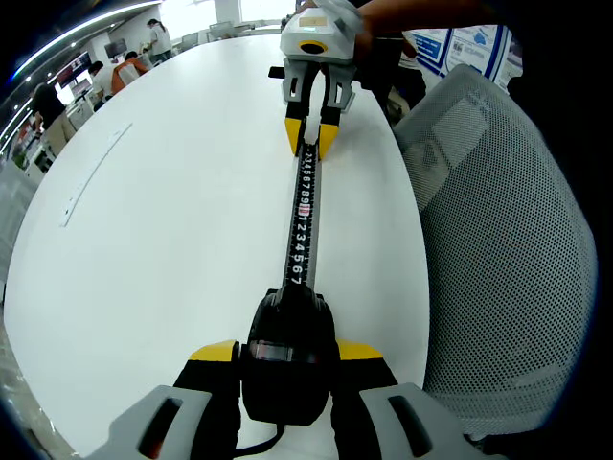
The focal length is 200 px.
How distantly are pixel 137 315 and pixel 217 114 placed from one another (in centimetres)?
34.2

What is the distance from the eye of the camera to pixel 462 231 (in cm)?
17.8

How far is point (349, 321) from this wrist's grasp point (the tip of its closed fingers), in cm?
6.9

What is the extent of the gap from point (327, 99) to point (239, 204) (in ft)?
0.531

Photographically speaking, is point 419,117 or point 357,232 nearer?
point 357,232

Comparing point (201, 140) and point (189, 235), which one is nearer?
point (189, 235)

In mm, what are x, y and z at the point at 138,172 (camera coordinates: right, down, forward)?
(-250, -112, 240)

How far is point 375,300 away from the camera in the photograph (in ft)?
0.572

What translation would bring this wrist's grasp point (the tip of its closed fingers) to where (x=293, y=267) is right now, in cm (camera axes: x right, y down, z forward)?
(-0.5, -3.7, 6.5)

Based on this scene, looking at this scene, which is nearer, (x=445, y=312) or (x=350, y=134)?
(x=445, y=312)

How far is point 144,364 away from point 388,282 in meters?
0.264

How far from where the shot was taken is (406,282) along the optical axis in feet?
0.595

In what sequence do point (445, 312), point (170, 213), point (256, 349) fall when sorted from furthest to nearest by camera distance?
point (170, 213) > point (445, 312) > point (256, 349)

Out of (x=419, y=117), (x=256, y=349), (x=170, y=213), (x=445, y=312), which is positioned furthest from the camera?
(x=419, y=117)

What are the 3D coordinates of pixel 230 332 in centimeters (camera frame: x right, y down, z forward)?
(-5.6, 7.8, 16.0)

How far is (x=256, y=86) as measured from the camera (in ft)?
1.159

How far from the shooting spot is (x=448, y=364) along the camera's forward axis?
0.137m

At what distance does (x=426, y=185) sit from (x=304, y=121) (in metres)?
0.192

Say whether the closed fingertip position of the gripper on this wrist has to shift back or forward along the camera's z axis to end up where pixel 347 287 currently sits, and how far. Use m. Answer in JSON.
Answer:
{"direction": "forward", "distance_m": 0.064}

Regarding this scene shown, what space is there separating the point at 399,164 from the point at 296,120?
159 millimetres

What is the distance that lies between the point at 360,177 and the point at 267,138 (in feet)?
0.464

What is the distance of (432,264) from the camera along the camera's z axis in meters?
0.210

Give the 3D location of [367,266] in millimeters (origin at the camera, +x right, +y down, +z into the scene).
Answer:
(70, 23, 188)

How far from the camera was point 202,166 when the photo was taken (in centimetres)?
23.9

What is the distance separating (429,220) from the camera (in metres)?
0.228

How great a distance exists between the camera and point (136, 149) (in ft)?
0.883

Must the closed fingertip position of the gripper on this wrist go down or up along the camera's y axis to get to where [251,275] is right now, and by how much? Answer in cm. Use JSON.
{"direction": "up", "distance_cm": 2.9}
